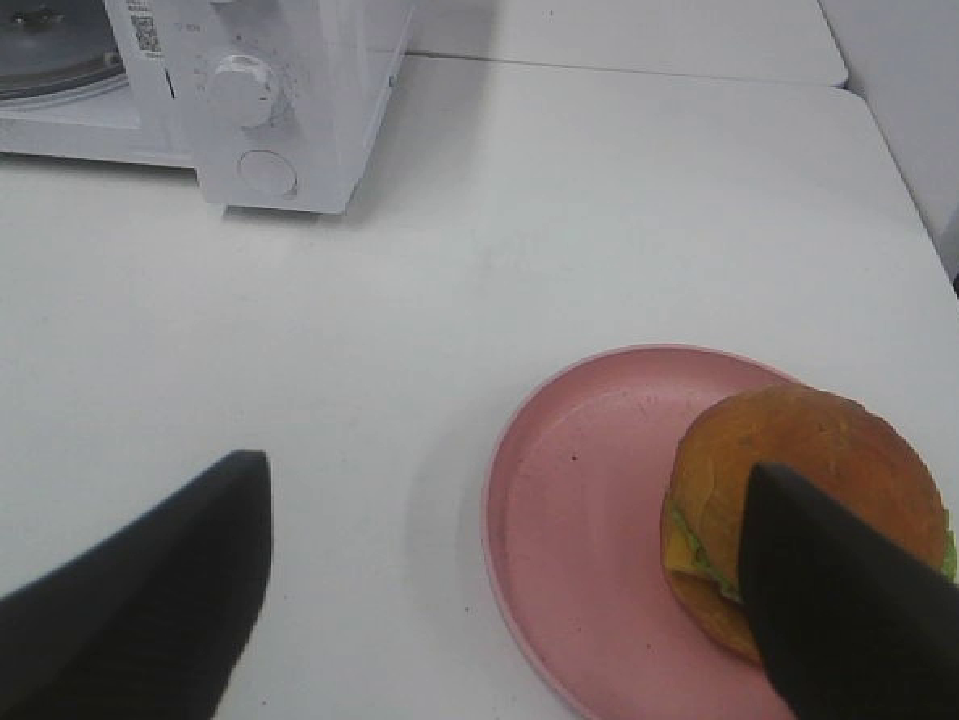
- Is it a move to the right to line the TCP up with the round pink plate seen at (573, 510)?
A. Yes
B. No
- A. Yes
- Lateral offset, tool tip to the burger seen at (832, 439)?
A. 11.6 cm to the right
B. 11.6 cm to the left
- A. 11.6 cm to the right
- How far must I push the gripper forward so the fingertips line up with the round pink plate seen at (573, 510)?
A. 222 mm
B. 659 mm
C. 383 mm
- A. 222 mm
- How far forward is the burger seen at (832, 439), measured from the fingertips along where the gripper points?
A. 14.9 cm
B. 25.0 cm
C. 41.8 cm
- A. 14.9 cm
